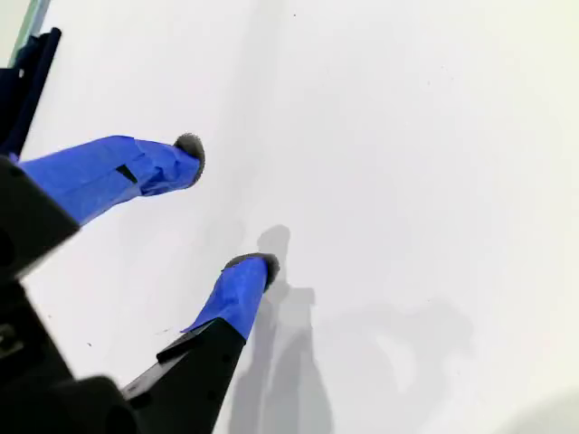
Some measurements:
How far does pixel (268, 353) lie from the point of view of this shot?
15.9 cm
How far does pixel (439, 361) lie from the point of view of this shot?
12.1 cm
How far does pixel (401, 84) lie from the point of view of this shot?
15.3 cm
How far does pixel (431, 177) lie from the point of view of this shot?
13.7 cm
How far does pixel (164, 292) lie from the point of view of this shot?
20.7 cm
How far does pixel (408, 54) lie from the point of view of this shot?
15.4 cm
